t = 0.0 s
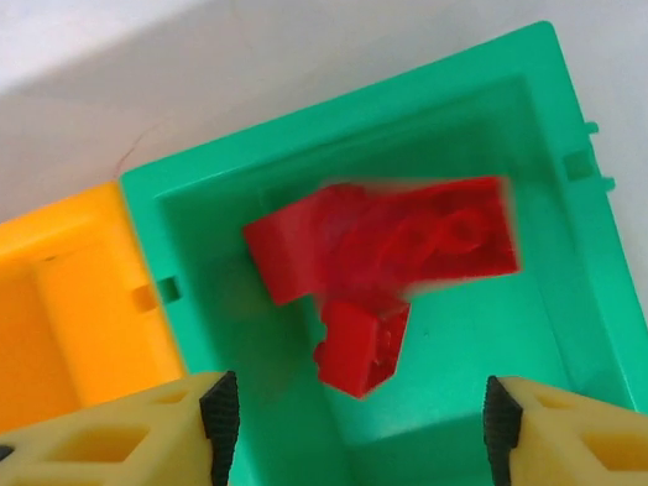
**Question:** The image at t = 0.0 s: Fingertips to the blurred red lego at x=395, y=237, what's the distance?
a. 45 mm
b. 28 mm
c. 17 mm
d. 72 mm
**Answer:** d. 72 mm

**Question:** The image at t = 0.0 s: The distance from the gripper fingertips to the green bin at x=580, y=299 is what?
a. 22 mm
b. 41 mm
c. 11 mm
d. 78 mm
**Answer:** d. 78 mm

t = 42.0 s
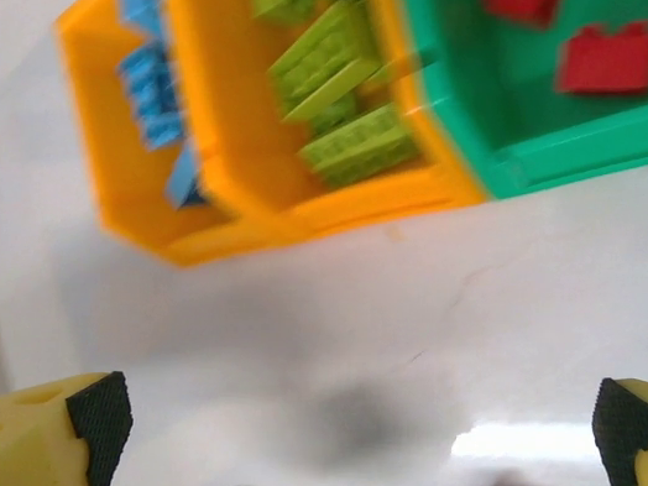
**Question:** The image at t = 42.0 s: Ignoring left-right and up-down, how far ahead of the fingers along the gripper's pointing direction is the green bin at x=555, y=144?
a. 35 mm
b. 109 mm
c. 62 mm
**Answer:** b. 109 mm

